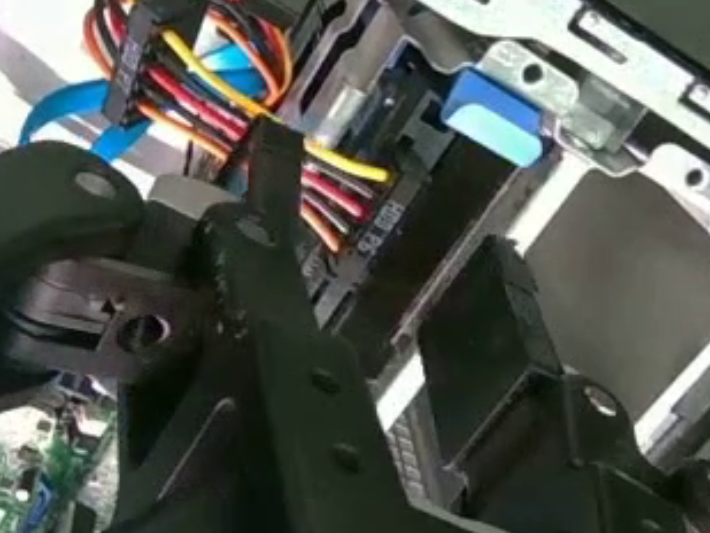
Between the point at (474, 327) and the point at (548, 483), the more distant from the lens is the point at (474, 327).
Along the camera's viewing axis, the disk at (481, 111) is 0.15 m out.
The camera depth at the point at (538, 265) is 0.28 m.
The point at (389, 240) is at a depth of 0.16 m.
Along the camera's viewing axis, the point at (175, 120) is 0.16 m out.
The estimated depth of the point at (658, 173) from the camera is 0.16 m.
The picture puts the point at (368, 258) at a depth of 0.17 m.
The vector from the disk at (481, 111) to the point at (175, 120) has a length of 0.05 m.
